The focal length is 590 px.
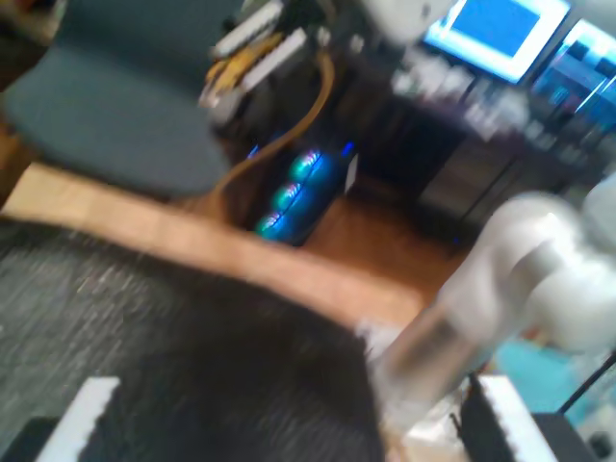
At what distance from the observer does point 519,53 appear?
239.7cm

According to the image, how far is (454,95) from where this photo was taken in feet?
7.177

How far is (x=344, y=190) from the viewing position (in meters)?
2.016

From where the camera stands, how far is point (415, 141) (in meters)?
2.713

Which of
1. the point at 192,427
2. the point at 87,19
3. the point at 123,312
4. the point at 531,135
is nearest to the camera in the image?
the point at 192,427

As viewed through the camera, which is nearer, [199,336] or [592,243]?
[592,243]

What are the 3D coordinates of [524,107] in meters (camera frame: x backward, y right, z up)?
(-2.559, 0.930, 0.554)

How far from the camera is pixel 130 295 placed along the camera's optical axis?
55.1 centimetres

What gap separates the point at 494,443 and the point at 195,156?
1.368m

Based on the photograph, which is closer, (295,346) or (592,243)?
(592,243)

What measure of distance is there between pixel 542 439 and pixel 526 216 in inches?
18.68

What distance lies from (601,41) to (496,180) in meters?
0.764

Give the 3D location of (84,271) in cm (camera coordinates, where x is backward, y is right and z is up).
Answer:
(-54.5, -20.7, -3.4)

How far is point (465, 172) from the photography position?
2.845 meters

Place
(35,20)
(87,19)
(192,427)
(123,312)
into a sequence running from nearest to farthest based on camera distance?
1. (192,427)
2. (123,312)
3. (87,19)
4. (35,20)

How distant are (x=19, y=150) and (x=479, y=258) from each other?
1736 millimetres

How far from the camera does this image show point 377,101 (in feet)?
8.410

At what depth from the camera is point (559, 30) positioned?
2.395m

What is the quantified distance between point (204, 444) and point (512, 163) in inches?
103.39

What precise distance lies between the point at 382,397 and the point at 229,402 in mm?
253

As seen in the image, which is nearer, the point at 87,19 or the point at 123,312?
the point at 123,312

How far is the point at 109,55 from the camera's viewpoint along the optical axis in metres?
1.433

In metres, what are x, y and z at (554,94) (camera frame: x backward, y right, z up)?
(-2.521, 1.046, 0.599)
